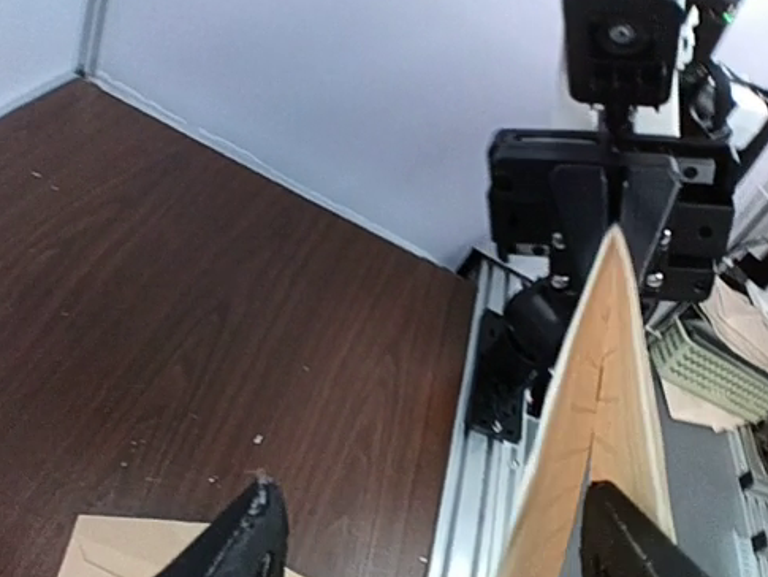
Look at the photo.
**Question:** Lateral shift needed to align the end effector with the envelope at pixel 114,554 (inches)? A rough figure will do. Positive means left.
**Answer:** 9

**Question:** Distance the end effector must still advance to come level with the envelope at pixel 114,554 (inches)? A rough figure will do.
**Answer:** 4

